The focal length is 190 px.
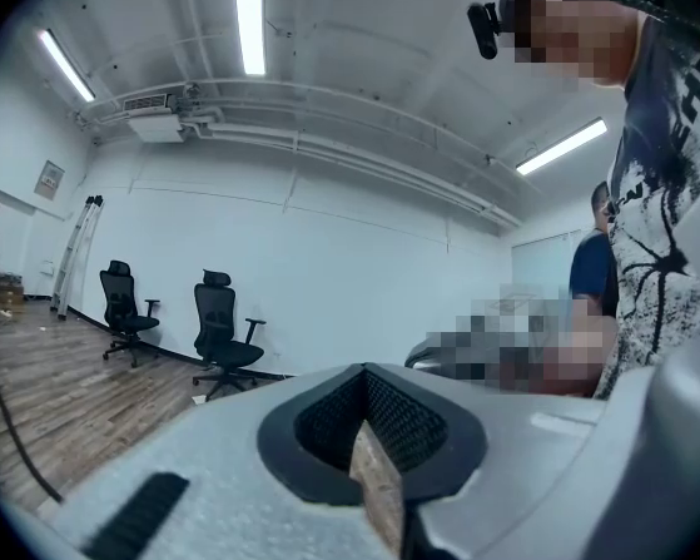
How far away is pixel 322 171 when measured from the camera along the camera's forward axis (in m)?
2.388

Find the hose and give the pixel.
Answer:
(10, 425)

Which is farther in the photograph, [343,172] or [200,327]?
[343,172]

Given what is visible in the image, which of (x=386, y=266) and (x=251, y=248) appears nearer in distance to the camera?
(x=251, y=248)

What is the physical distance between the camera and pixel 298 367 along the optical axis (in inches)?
84.40

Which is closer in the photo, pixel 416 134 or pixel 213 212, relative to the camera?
pixel 213 212

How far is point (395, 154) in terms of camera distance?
7.692ft

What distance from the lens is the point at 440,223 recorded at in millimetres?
2743

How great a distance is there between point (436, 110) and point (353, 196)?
1.700 m

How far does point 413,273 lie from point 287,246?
5.640ft

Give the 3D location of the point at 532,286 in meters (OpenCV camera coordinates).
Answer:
(2.842, 0.125, 2.230)

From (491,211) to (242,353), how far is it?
149.79 inches

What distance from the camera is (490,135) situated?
1.965 m

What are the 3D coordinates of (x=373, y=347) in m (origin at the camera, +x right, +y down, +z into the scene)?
(0.302, 0.875, 2.356)

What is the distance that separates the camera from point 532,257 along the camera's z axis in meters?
2.299

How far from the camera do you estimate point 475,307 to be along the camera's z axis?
274.8 centimetres

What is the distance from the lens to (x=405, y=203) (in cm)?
263.3

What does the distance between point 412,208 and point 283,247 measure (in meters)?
1.926
